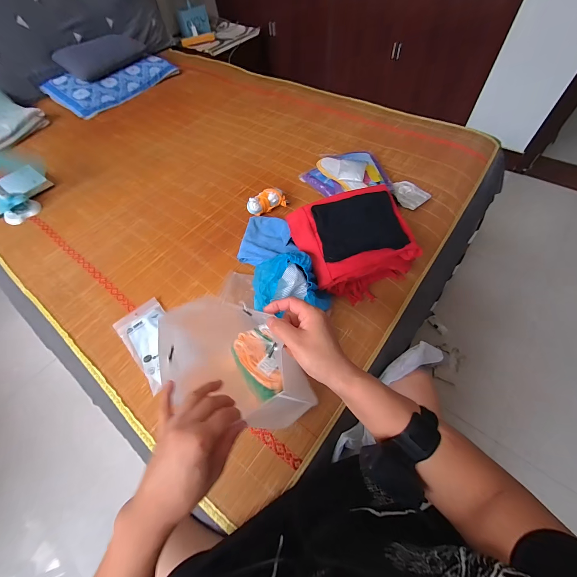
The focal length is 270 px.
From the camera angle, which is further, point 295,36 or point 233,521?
point 295,36

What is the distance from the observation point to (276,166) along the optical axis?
3.361 feet

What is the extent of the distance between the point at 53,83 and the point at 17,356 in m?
1.35

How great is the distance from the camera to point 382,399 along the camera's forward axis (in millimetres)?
304

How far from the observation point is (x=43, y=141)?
4.006 ft

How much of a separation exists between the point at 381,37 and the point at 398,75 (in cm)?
24.2

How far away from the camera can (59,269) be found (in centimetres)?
80.2

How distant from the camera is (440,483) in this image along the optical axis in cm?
29.3

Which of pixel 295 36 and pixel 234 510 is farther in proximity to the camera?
pixel 295 36

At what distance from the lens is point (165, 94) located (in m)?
1.43

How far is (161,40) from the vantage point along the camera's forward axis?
1.71m

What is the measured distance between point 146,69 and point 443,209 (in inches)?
66.76

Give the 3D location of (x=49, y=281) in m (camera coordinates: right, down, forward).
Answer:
(-0.686, -0.019, 0.782)

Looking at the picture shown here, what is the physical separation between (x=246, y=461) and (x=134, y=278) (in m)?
0.56

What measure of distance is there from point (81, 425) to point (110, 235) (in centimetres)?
117.8

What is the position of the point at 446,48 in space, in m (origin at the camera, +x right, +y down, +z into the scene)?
(0.864, -1.319, 1.496)

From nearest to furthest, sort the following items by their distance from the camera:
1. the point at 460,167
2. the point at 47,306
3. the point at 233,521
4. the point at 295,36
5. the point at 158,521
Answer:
the point at 158,521 → the point at 233,521 → the point at 47,306 → the point at 460,167 → the point at 295,36

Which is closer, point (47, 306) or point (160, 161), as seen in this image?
point (47, 306)

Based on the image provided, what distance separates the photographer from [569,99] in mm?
1403

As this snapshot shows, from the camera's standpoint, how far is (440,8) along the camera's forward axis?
148.3cm

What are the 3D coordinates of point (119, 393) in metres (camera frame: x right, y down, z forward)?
(-0.375, 0.233, 0.606)

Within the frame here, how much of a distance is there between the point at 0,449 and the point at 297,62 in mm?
2748

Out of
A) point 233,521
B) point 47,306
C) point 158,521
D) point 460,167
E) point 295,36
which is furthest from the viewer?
point 295,36
